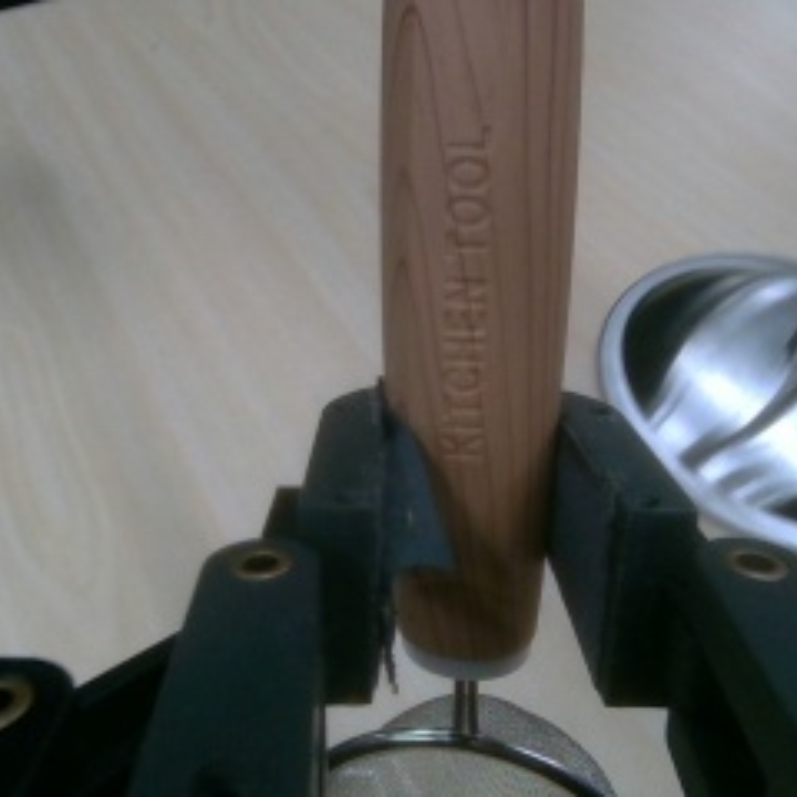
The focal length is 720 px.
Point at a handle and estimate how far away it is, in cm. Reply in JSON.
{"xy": [479, 54], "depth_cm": 7.6}
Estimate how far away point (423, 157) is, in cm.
8.1
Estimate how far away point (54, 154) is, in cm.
36.8
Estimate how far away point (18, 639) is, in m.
0.23
